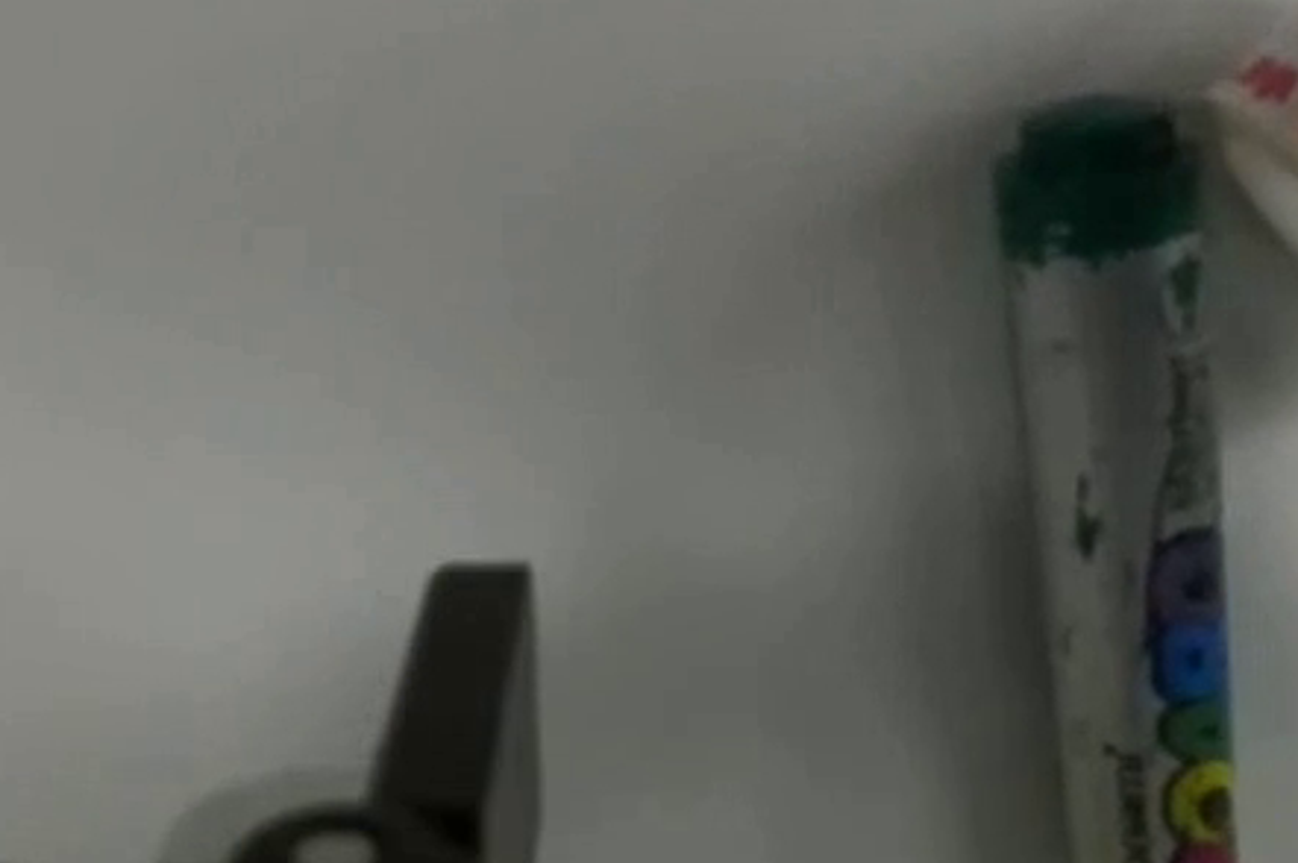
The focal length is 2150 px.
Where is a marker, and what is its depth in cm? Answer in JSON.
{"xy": [1096, 218], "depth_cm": 19.3}
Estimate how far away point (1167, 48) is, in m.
0.21
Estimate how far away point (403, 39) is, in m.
0.20
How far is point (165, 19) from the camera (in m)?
0.20
